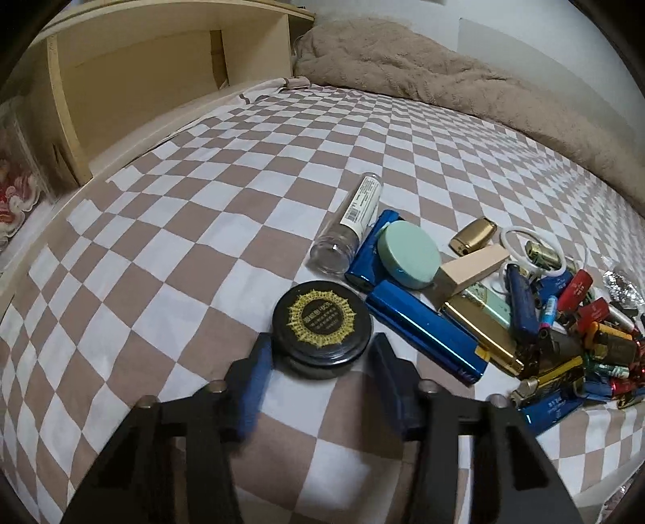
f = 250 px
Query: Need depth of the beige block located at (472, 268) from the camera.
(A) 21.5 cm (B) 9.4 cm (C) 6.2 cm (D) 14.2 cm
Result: D
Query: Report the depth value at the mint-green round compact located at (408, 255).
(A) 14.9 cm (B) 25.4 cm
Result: A
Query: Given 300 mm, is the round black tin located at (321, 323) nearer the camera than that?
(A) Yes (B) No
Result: A
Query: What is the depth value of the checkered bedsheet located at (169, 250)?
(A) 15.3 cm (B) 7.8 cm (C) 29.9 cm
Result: A
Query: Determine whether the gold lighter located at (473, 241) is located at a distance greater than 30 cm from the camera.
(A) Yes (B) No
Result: B
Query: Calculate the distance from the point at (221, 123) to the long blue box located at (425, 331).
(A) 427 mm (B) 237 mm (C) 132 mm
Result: A
